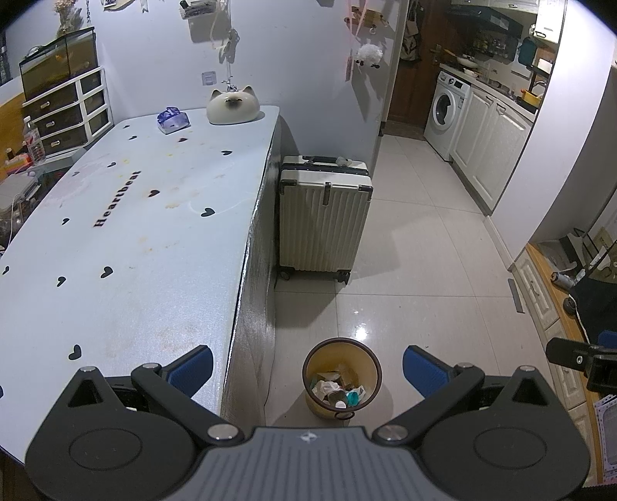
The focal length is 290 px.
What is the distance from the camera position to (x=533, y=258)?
1302 mm

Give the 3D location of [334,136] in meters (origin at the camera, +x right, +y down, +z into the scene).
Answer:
(0.107, -0.580, 1.044)

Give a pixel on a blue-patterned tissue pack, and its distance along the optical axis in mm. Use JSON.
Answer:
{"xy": [172, 120], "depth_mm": 756}

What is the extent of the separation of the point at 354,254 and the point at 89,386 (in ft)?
4.04

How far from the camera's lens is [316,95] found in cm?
90.8

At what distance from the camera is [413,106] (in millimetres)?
2643

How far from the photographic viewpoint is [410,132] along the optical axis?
274.6 centimetres

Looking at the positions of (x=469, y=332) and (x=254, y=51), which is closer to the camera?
(x=254, y=51)

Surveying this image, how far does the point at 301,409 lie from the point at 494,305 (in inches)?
46.22

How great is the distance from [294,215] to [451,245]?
1094 millimetres

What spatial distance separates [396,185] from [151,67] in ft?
5.85

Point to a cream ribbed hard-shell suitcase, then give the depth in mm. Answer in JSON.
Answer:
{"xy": [325, 218], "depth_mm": 1095}

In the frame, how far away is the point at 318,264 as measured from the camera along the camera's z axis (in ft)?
4.31

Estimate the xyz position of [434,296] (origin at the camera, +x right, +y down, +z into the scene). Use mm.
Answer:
(647, 80, 1376)

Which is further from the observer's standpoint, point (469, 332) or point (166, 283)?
point (469, 332)

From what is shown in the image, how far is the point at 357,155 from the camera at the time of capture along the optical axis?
1110 mm

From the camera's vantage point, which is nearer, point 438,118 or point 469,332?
point 469,332

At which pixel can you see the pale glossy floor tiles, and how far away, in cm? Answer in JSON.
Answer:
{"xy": [424, 247], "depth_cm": 159.8}

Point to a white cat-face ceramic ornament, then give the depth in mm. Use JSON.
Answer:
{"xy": [232, 105], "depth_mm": 757}

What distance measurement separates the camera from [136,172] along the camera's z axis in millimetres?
623

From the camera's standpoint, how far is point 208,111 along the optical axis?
78.6 centimetres
